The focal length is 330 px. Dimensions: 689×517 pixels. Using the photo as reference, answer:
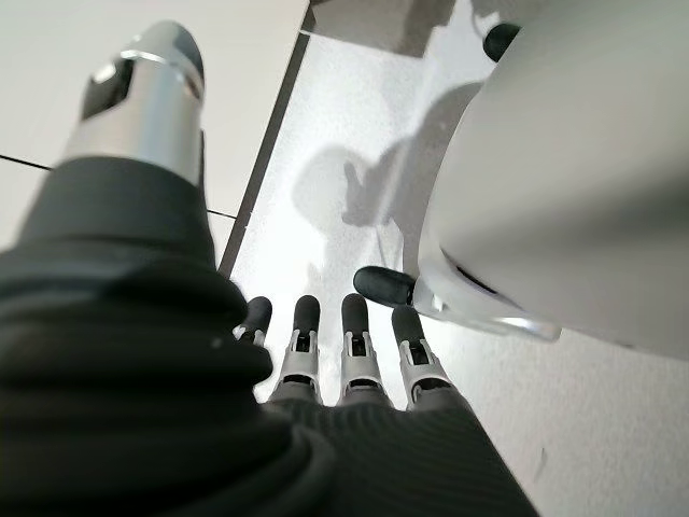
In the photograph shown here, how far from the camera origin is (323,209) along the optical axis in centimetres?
63.9

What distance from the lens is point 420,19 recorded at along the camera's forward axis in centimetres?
62.9

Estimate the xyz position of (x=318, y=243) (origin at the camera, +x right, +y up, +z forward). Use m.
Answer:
(-0.006, -0.010, 0.639)

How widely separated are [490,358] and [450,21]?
59.4 centimetres

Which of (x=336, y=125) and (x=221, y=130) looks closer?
(x=221, y=130)

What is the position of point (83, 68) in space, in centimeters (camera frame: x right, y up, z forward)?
(-19.8, 14.2, 29.0)

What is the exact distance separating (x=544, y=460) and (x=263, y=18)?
802mm

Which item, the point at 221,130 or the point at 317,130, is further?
the point at 317,130

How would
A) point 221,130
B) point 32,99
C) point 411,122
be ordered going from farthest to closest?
point 411,122 → point 221,130 → point 32,99

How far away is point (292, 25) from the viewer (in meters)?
0.560

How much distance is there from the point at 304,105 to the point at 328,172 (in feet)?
0.457

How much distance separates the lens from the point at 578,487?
0.554 meters

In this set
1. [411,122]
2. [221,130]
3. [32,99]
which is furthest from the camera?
[411,122]

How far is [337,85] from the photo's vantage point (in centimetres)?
64.7

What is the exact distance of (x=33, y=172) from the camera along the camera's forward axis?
282 millimetres

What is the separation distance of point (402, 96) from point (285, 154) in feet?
0.784

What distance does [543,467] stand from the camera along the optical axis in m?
0.562

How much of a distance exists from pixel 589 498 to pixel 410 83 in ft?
2.451

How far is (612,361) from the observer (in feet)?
1.826

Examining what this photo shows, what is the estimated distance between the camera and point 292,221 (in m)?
0.647

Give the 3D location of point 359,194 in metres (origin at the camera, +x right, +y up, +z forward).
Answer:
(0.071, 0.083, 0.630)

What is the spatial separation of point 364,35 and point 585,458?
2.653 ft

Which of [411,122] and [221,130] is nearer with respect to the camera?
[221,130]
